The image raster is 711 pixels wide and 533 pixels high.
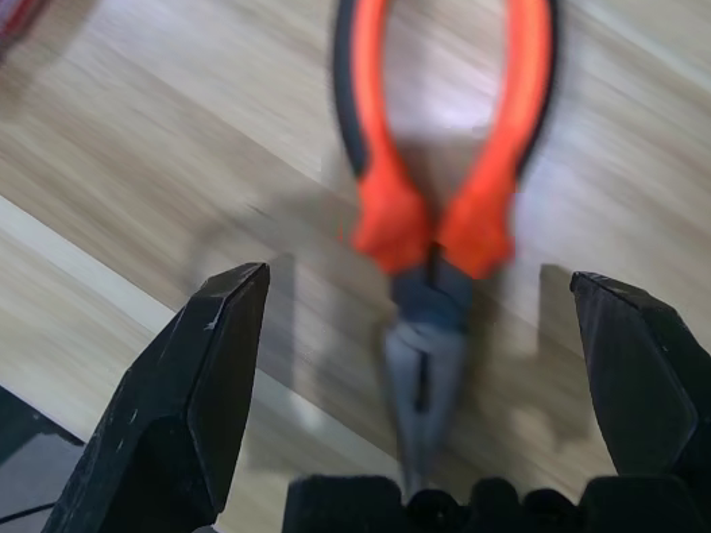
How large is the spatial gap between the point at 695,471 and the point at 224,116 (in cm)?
13.9

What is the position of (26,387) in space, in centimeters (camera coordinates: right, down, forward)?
(-10.2, 3.8, 16.8)

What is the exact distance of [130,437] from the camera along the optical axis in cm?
7.4

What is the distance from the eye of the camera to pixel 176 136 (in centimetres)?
15.7

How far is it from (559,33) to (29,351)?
17.9 centimetres

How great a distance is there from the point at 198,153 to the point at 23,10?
0.067m

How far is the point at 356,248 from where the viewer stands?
15.3 centimetres

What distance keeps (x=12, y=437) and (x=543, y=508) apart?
37.6cm

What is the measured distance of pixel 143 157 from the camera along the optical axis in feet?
0.521

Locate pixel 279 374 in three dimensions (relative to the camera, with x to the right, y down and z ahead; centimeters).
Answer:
(-2.2, 3.2, 15.8)

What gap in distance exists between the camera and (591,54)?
0.462ft

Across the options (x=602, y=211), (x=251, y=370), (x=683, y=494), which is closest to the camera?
(x=683, y=494)

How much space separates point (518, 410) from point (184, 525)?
0.099 m

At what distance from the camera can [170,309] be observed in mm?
161

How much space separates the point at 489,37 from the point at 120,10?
4.22 inches

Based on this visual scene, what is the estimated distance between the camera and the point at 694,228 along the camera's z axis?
5.57 inches

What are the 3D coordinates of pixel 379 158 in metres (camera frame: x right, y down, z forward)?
(0.006, -0.027, 0.134)

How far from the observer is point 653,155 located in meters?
0.141

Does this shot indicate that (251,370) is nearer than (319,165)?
Yes

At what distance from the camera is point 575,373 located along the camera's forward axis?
149mm

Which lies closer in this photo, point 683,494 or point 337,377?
point 683,494

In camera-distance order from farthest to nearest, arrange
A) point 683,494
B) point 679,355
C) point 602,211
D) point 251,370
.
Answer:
1. point 602,211
2. point 251,370
3. point 679,355
4. point 683,494

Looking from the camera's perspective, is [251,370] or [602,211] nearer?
[251,370]
